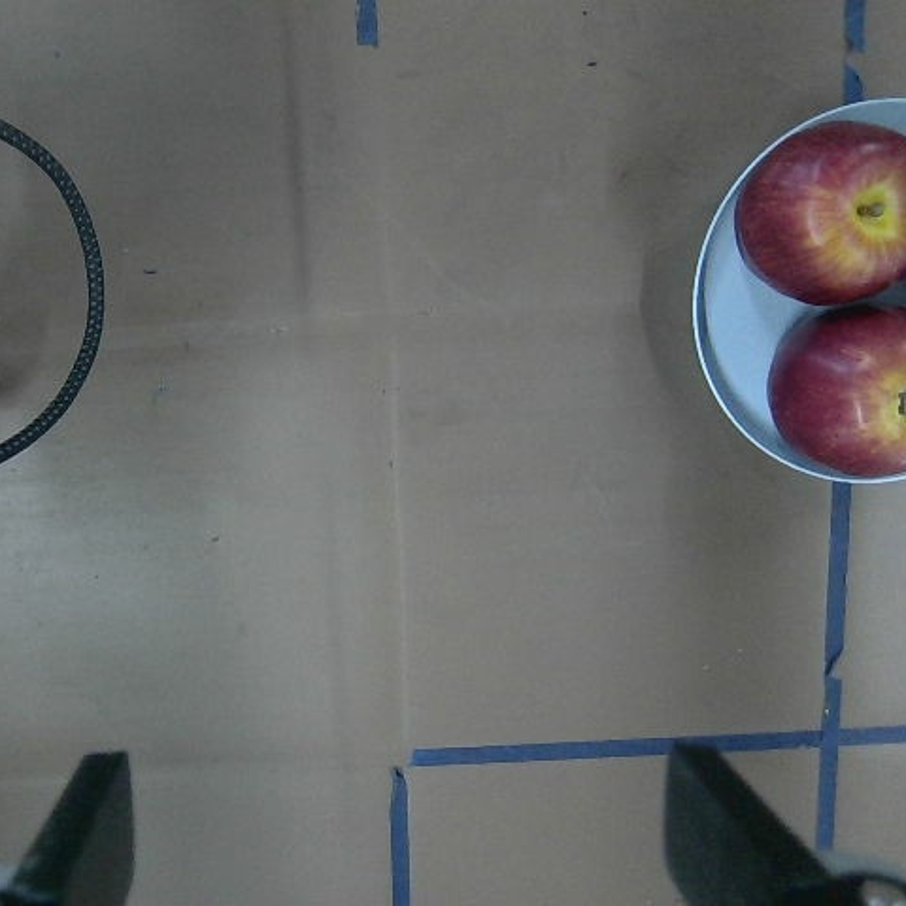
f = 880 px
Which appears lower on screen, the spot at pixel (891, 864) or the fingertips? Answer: the spot at pixel (891, 864)
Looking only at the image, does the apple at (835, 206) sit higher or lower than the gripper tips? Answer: higher
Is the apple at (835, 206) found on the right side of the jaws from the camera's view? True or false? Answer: true
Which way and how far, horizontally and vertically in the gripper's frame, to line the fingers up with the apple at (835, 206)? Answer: 7.8 in to the right, 5.5 in up
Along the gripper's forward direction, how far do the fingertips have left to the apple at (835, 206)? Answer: 8.8 in
